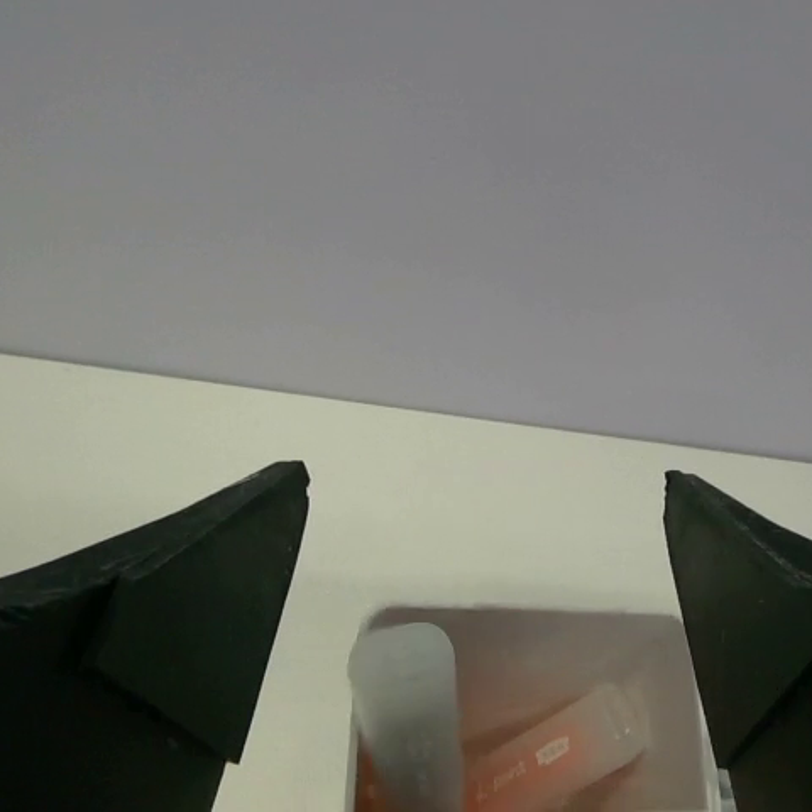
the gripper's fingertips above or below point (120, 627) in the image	above
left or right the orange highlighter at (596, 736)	right
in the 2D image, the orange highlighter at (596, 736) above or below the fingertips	below
